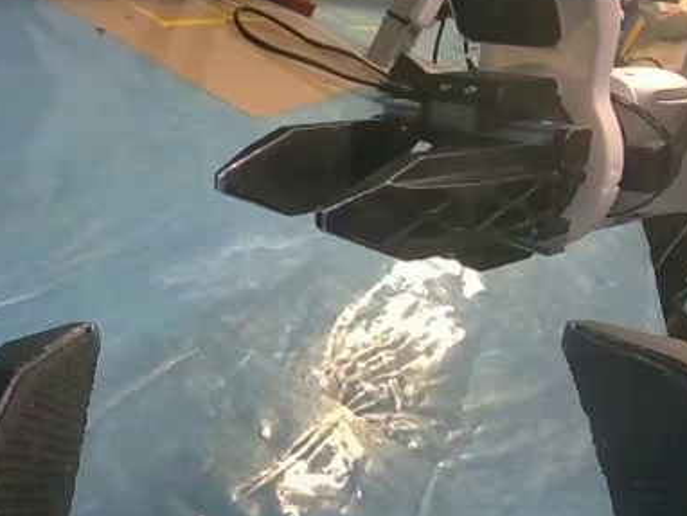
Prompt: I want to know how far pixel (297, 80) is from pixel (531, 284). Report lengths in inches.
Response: about 14.0 inches

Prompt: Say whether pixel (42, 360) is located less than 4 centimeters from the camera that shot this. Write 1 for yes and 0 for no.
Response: 0

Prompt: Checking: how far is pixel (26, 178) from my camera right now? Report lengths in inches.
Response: about 13.5 inches

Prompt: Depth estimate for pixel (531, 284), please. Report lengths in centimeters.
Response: about 51.5 centimeters

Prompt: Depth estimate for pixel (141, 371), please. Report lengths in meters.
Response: about 0.260 meters

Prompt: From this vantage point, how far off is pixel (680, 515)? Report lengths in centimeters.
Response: about 8.0 centimeters

